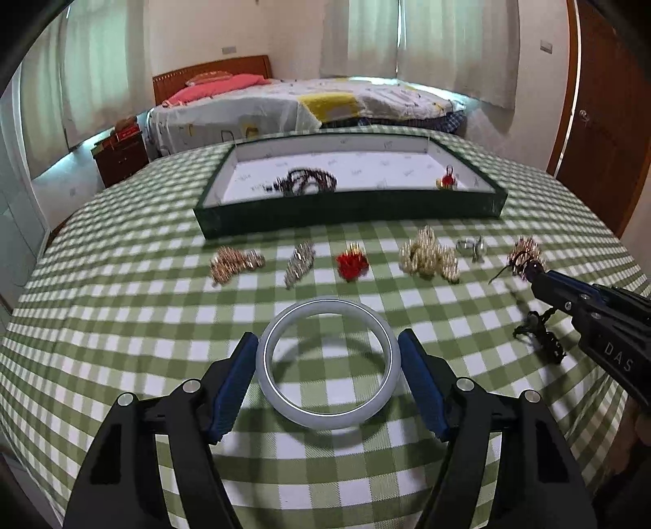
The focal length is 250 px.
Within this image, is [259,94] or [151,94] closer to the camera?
[259,94]

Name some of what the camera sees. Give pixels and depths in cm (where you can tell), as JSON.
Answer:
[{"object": "bed", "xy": [305, 106], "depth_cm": 54.1}, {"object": "red charm", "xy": [448, 179], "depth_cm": 28.4}, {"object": "white bangle", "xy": [285, 401]}, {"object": "green checked tablecloth", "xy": [122, 318], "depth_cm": 15.2}, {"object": "dark green tray", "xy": [350, 210], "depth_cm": 21.9}, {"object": "dark bead bracelet", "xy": [305, 182]}]

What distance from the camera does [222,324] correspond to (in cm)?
15.4

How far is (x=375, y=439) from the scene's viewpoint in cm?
10.4

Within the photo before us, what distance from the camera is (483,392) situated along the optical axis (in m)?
0.066

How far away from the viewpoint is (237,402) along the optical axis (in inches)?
3.26

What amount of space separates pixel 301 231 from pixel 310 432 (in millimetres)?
166

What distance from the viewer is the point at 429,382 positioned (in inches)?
3.08

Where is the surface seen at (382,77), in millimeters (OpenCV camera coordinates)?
(416, -1499, 1465)

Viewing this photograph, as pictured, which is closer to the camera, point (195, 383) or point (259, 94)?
point (195, 383)

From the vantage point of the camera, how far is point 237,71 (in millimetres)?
1890

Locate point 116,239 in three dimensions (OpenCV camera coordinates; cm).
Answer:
(-26.9, -4.1, 23.0)

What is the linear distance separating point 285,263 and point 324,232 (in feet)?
0.162

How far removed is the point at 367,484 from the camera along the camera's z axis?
0.087 metres

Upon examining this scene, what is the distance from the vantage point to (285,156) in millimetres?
361

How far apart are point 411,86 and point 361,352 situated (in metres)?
1.986

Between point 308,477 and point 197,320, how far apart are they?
123 mm

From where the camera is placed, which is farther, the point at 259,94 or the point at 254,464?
the point at 259,94
